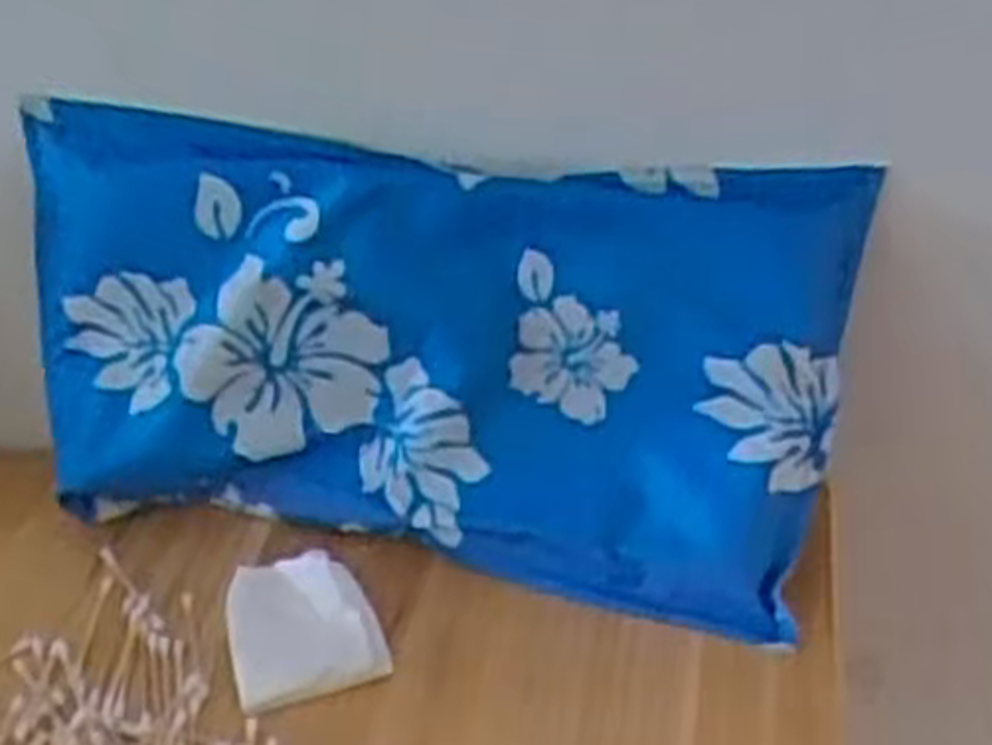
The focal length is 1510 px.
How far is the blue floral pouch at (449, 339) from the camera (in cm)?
68.0
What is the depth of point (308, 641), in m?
0.65
